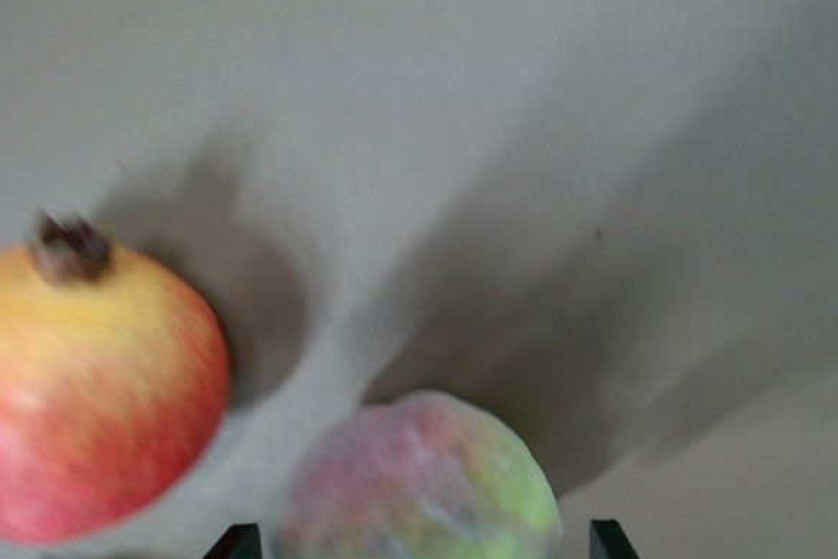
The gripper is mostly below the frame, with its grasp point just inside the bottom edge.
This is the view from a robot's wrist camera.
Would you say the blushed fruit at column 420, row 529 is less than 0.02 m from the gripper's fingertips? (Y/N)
N
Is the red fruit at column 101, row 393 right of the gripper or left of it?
From what I can see, left.
